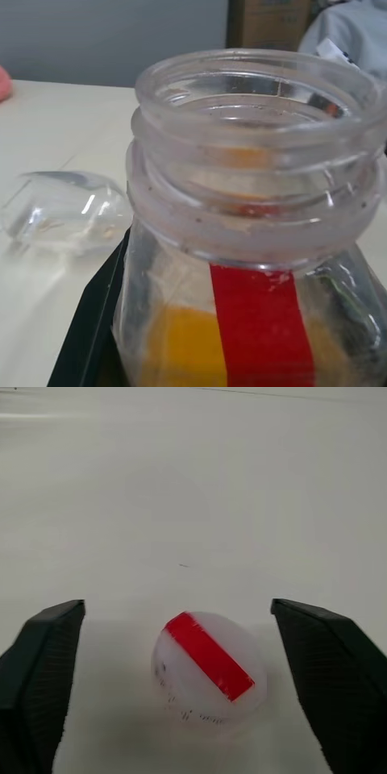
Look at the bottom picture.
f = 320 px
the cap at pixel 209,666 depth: 9.1 centimeters
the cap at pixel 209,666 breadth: 3.3 centimeters
